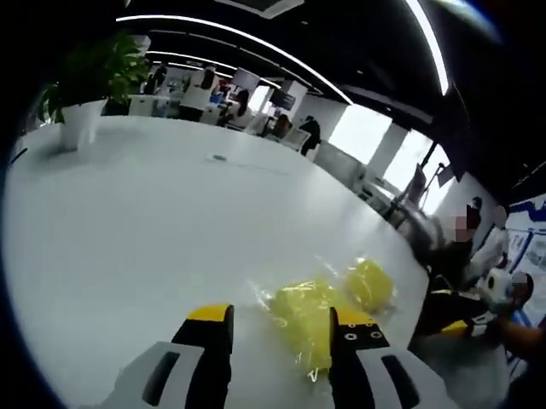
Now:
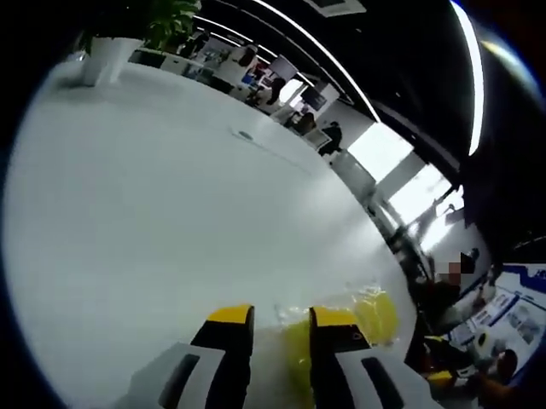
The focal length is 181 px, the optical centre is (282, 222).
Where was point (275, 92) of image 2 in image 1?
[243, 105]
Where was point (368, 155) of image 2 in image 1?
[350, 139]
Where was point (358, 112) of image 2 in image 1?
[330, 100]
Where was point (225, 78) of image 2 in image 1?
[193, 105]
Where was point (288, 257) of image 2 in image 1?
[277, 253]
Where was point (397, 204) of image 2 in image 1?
[391, 178]
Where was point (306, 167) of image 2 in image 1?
[286, 170]
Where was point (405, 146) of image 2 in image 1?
[384, 120]
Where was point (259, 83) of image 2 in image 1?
[227, 99]
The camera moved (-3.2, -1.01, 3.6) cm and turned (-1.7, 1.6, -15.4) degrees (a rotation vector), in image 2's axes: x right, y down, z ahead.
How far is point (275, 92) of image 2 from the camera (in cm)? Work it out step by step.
In image 1: (243, 105)
Lens distortion: too large to triangulate
Estimated depth ~ 214.5 cm
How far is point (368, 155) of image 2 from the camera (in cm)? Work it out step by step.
In image 1: (350, 139)
Lens distortion: too large to triangulate
Estimated depth ~ 463.0 cm
